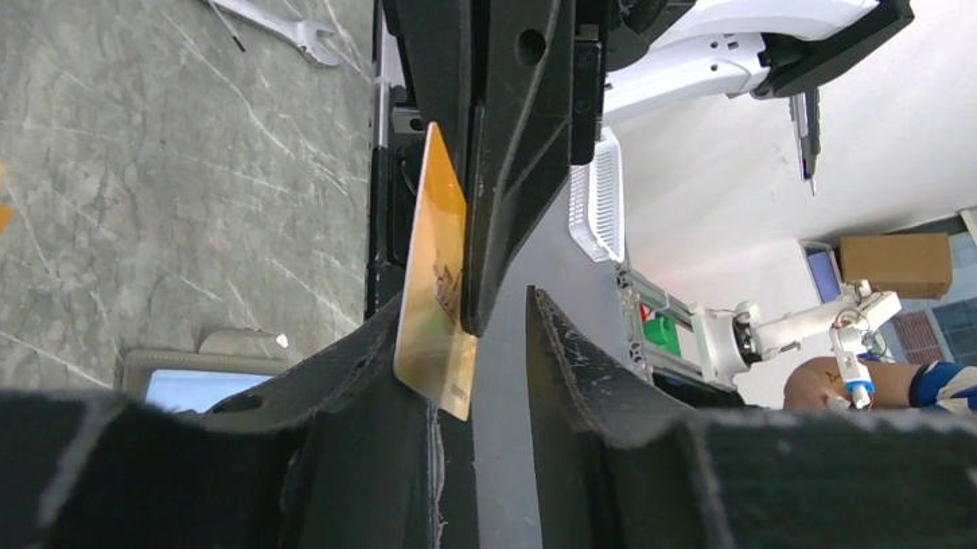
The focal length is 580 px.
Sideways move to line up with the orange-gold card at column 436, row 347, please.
Estimate: 9 mm left.

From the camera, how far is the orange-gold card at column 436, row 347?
That's 140 mm.

